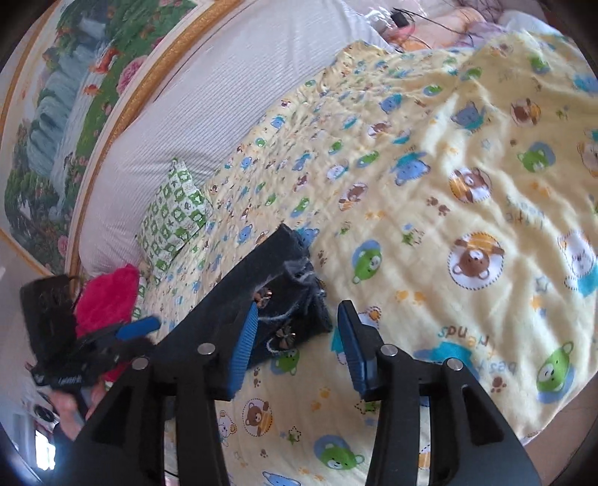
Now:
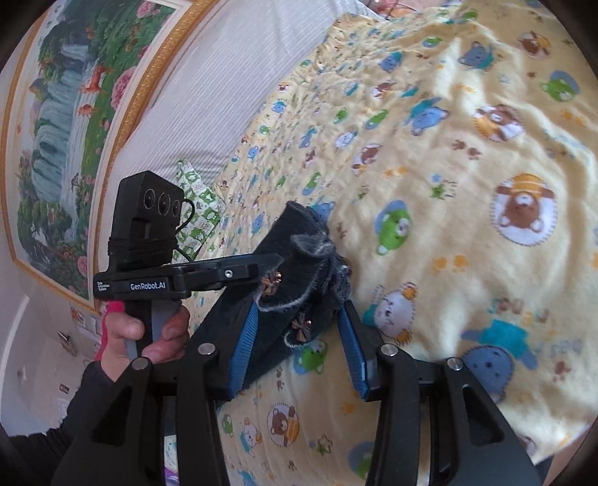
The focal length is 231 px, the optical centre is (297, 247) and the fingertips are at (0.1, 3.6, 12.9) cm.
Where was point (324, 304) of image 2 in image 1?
[301, 318]
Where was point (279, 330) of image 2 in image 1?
[263, 337]
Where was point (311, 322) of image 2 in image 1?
[295, 334]
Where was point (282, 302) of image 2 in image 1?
[269, 315]
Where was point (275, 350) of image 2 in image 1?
[255, 353]
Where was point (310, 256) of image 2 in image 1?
[298, 283]
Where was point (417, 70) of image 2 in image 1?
[413, 117]
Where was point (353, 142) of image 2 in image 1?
[342, 176]
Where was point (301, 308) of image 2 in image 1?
[283, 321]
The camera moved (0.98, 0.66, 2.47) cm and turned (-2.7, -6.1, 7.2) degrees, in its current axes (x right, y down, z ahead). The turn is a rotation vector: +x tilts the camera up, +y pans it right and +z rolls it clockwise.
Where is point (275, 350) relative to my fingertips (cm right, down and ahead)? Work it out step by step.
Same point in image 1: (255, 353)
Lens distortion: small
Without the rotation = (255, 353) rotated by (2.7, 6.1, -7.2) degrees = (293, 342)
Shift in x = 293 - 275 = 18 px
Pixels from centre = 293 - 297 = -4 px
Depth = (focal length * move right - pixels from centre * move ahead) / shift = (231 * 0.98 - (-4) * 2.47) / 18 = (226.38 - (-9.88)) / 18 = 236.26 / 18 = 13.1 cm
Right of the camera: about -1.3 cm
Down from the camera: about 6.3 cm
From the fingertips = (right, down, depth) - fingertips = (-1.3, 6.3, 13.1) - (0.1, 3.6, 12.9) = (-1.4, 2.7, 0.2) cm
Between the fingers? no
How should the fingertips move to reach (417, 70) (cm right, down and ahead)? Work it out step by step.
Same point in image 1: (413, 117)
Lens distortion: too large to triangulate
Depth: about 14.8 cm
Right of the camera: about 11.5 cm
Down from the camera: about -16.9 cm
From the fingertips = (right, down, depth) - fingertips = (11.5, -16.9, 14.8) - (0.1, 3.6, 12.9) = (11.4, -20.5, 1.9) cm
Between the fingers? no
